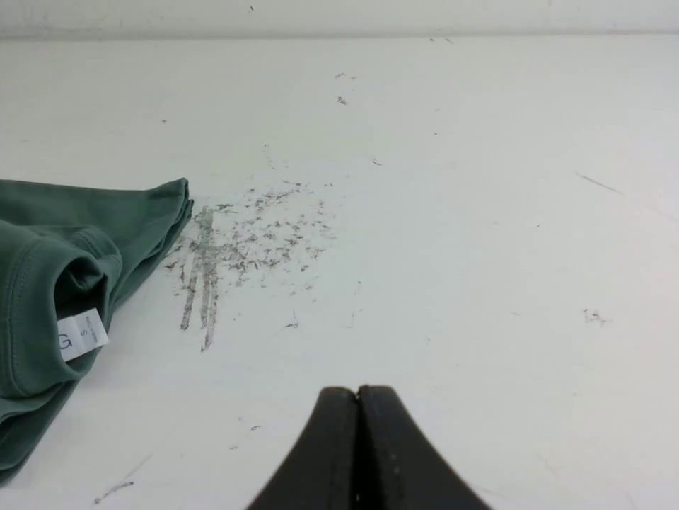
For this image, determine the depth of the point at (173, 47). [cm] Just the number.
75.7
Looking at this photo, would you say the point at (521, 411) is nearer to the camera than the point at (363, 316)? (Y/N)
Y
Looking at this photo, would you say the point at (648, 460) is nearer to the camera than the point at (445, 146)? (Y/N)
Y
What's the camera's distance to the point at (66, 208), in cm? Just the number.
43.4
